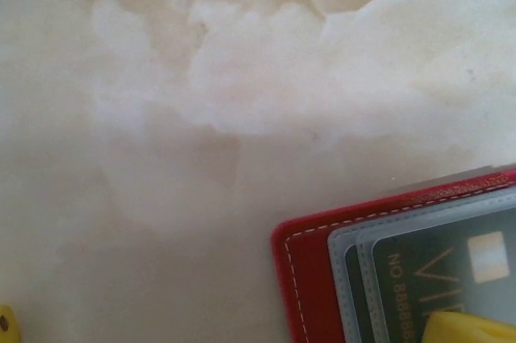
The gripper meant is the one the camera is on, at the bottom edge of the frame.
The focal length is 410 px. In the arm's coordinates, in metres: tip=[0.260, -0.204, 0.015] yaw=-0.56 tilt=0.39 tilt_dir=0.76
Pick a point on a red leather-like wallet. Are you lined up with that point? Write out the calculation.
Red leather-like wallet: pixel (301, 238)
Spot straight below the gripper: (219, 321)
Gap right in the picture ≈ 0.019 m
Gap up in the picture ≈ 0.021 m
Picture right, in the arm's axes = (cos(yaw), sin(yaw)) = (cos(-0.56), sin(-0.56)) = (0.847, -0.531)
Picture up, in the arm's axes = (-sin(yaw), cos(yaw)) = (0.531, 0.847)
Move = gap right × picture right + gap up × picture up = 0.019 × (0.847, -0.531) + 0.021 × (0.531, 0.847) = (0.027, 0.008) m
Target = tip + move = (0.260, -0.204) + (0.027, 0.008) = (0.287, -0.196) m
Length of the move = √(0.027² + 0.008²) = 0.028 m
Lined up (within 0.02 m)? 0.028 ≥ 0.02, so no
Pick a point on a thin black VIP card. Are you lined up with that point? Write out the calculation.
Thin black VIP card: pixel (486, 265)
Spot straight below the gripper: (219, 321)
Gap right in the picture ≈ 0.063 m
Gap up in the picture ≈ 0.015 m
Picture right, in the arm's axes = (cos(yaw), sin(yaw)) = (cos(-0.56), sin(-0.56)) = (0.847, -0.531)
Picture up, in the arm's axes = (-sin(yaw), cos(yaw)) = (0.531, 0.847)
Move = gap right × picture right + gap up × picture up = 0.063 × (0.847, -0.531) + 0.015 × (0.531, 0.847) = (0.061, -0.021) m
Target = tip + move = (0.260, -0.204) + (0.061, -0.021) = (0.321, -0.225) m
Length of the move = √(0.061² + (-0.021)²) = 0.065 m
Lined up (within 0.02 m)? 0.065 ≥ 0.02, so no
